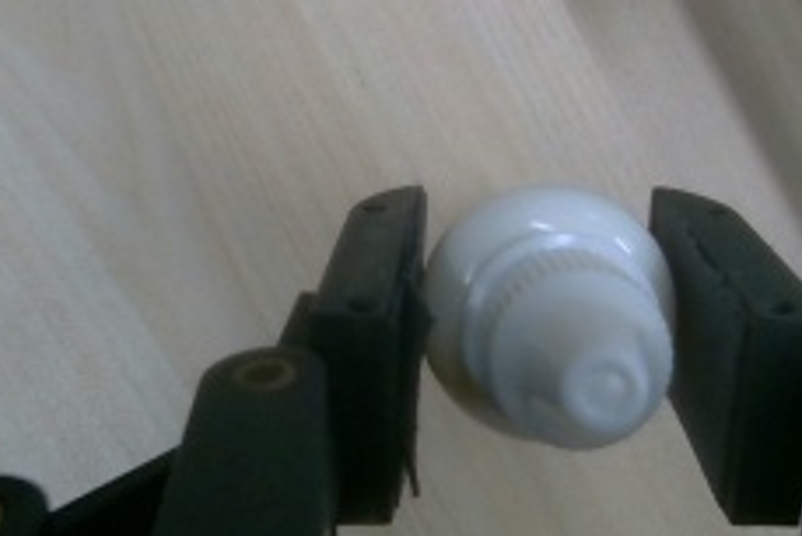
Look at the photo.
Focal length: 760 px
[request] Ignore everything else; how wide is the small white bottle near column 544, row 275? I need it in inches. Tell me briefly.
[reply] About 1.0in across.
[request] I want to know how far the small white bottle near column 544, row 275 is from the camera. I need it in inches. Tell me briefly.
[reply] Estimated at 3.1in.
